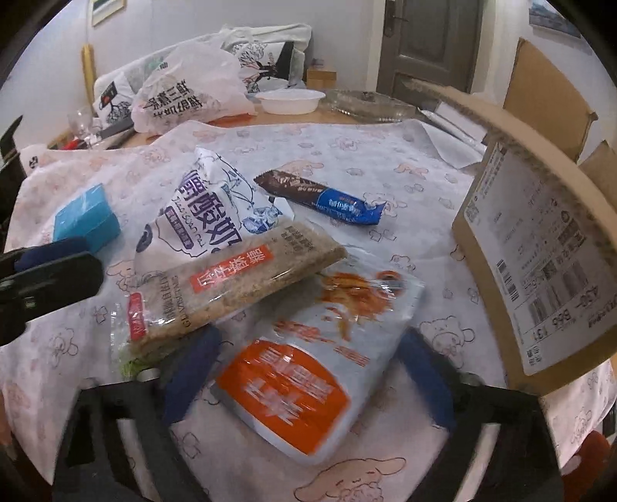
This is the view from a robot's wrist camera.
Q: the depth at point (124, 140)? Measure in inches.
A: 14.3 inches
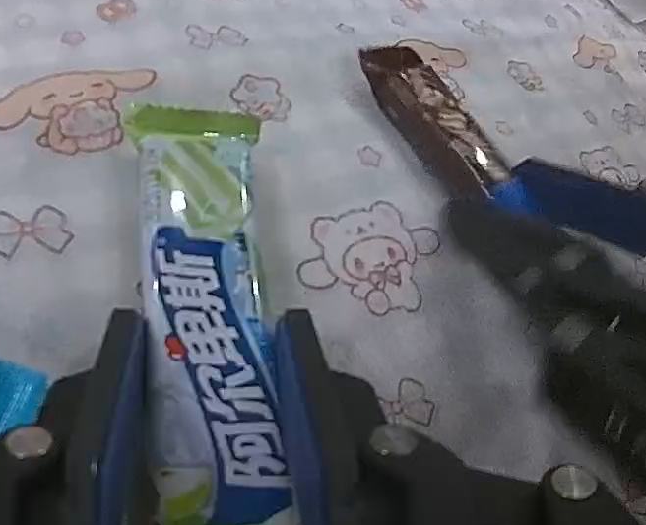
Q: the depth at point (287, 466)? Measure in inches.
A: 4.0 inches
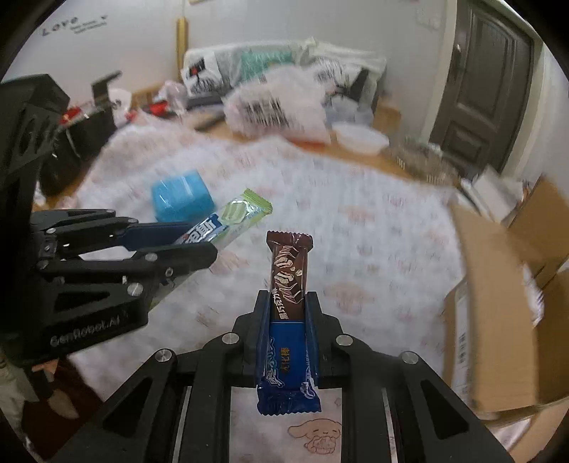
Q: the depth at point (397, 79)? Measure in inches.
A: 42.3 inches
